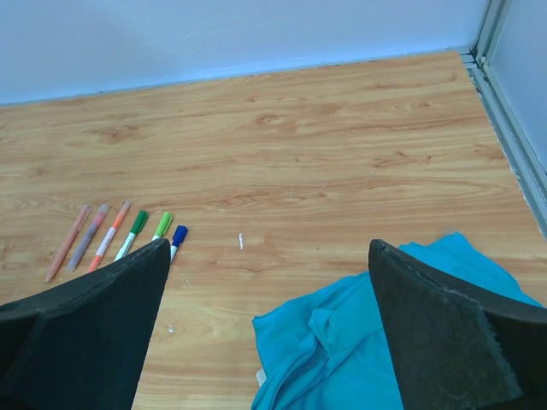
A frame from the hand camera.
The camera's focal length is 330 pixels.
(1) Measure how far the light green pen at column 164, row 224 is from the gripper's fingertips. I need it in m. Leave out the unit.
Solution: 0.386
